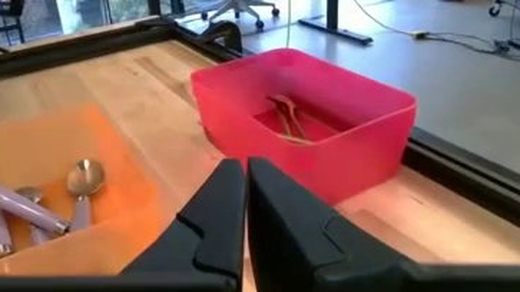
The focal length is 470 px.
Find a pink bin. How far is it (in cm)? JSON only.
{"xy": [341, 102], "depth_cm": 44.6}
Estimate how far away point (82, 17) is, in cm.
358.3
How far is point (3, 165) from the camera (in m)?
0.409
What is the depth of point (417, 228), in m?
0.331
